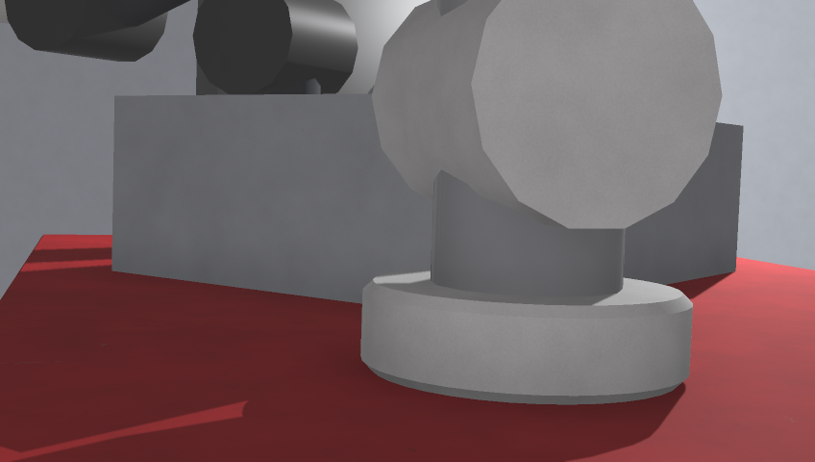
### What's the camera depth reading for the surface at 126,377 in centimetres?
40.6 centimeters

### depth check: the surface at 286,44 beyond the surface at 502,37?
Yes

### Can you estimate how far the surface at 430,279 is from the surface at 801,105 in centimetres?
346.2 centimeters

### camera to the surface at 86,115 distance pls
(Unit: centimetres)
376.0 centimeters

